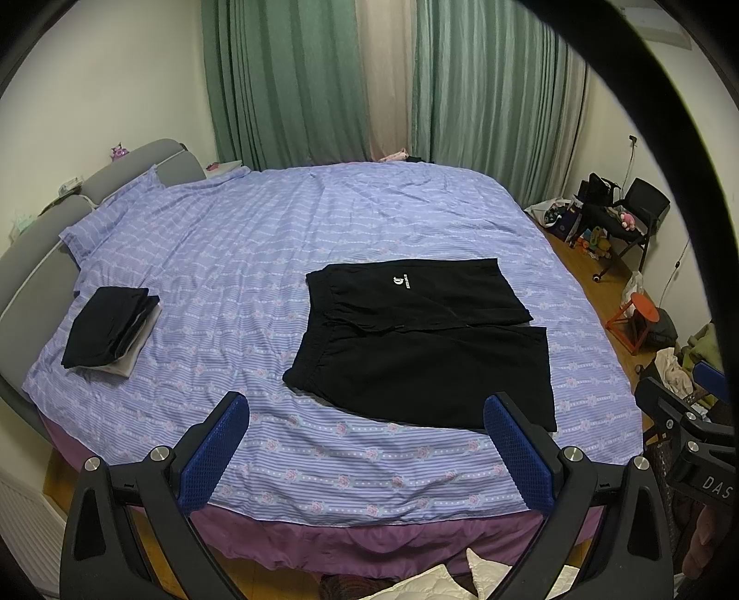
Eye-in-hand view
What is the distance between the camera and the surface at (295,476)? Use metres.
Approximately 0.401 meters
So how far is the surface at (466,360) from the surface at (531,237)? Use metres.
Approximately 0.690 meters
How far back from the lens is the surface at (386,438)? Use metres.
Approximately 0.437 meters
